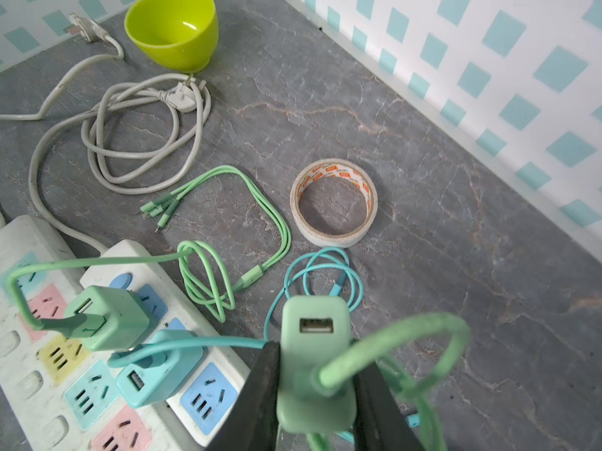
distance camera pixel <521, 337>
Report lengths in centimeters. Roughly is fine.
23
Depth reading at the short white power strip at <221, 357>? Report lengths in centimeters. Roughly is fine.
22
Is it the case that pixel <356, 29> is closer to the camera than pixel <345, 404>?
No.
